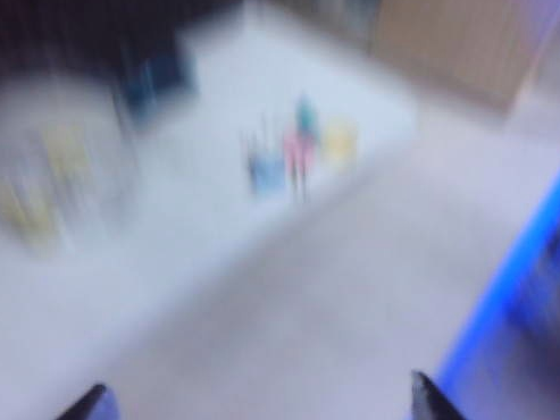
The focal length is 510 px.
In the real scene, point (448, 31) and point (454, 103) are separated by 0.088 metres, point to point.
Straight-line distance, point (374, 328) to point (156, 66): 0.280 metres.
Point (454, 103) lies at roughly 0.629 metres from the camera.
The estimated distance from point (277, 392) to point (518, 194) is 0.330 metres.
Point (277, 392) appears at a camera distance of 0.359 metres.
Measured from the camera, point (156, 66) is 0.439 metres away.
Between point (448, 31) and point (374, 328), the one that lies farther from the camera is point (448, 31).
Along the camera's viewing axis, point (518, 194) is 0.524 metres out.
